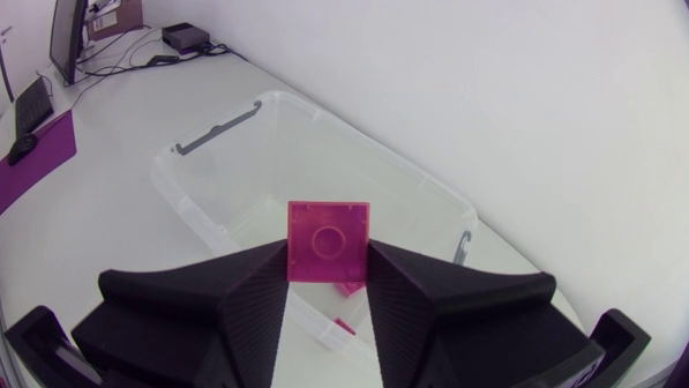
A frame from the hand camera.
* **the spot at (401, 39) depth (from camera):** 421 mm
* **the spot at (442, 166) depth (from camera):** 518 mm
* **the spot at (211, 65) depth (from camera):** 651 mm
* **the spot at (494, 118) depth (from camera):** 395 mm
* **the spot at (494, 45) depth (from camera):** 323 mm
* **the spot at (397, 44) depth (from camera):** 431 mm
